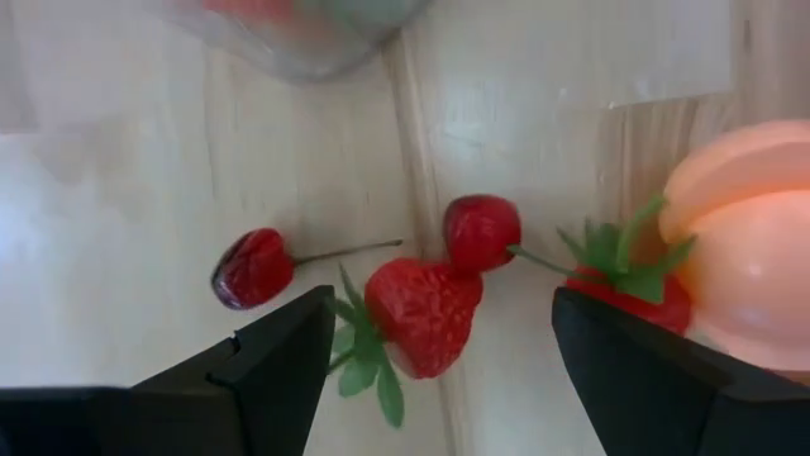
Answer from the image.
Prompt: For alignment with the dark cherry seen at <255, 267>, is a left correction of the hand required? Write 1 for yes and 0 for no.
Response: 1

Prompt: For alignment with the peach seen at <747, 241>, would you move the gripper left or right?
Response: Right

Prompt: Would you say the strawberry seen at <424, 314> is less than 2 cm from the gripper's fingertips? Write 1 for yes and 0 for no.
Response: 1

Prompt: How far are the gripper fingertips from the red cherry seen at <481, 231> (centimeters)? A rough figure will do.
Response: 2 cm

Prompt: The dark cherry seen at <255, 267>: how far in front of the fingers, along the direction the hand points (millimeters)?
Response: 5 mm

